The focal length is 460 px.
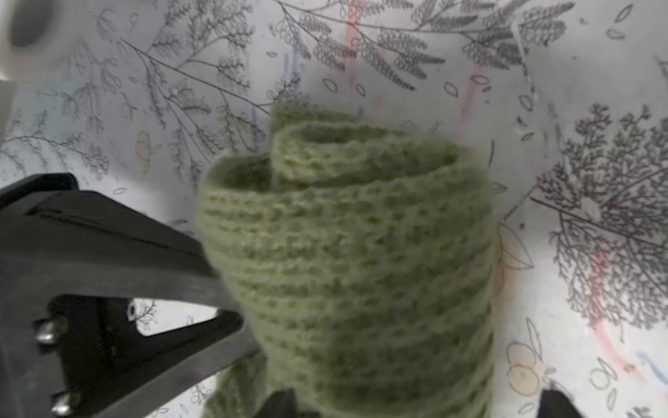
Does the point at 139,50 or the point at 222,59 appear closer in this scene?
the point at 222,59

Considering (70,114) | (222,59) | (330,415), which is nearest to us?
(330,415)

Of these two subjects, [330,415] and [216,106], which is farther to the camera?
[216,106]

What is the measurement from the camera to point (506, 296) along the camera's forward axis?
14.8 centimetres

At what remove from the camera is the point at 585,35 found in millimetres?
116

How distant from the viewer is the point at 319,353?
0.366 feet

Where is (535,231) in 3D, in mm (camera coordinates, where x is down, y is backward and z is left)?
(7, -137, -64)

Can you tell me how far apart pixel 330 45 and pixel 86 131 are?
160 mm

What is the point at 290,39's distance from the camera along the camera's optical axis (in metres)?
0.176

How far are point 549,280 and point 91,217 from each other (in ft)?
0.478

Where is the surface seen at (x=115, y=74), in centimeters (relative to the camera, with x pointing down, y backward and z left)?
(-6.3, -24.0, 10.4)

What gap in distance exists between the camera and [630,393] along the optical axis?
132mm

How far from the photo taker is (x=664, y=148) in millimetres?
111

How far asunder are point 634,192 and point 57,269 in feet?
0.529

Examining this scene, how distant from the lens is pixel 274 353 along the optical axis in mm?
120

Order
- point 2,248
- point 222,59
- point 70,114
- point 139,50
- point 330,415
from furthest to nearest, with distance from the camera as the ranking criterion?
point 70,114, point 139,50, point 222,59, point 2,248, point 330,415

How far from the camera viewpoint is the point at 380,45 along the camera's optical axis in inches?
6.05

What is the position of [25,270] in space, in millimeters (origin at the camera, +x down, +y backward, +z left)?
(14, -138, 79)

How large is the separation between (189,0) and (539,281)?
0.578 ft

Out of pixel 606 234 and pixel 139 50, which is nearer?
pixel 606 234

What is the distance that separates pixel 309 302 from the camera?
0.361 ft

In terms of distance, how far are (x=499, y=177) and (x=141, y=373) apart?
12.3 centimetres

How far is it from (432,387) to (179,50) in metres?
0.172
